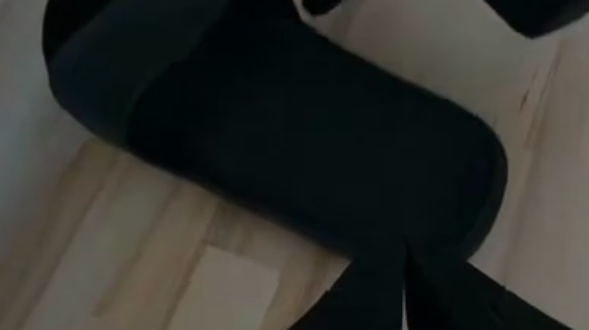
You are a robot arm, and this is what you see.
What's the camera's distance to pixel (374,124)? Answer in inches.
Answer:
~9.1 inches
What's the camera's distance to pixel (227,165)? Answer in inches.
Answer:
~9.4 inches
What's the camera's distance to pixel (556,67)? Answer in inches.
Answer:
~9.3 inches
What's the camera's distance to pixel (19,246)? Answer in inches.
Answer:
~10.8 inches
What's the camera's distance to pixel (55,260)? Answer in inches.
Answer:
~10.4 inches
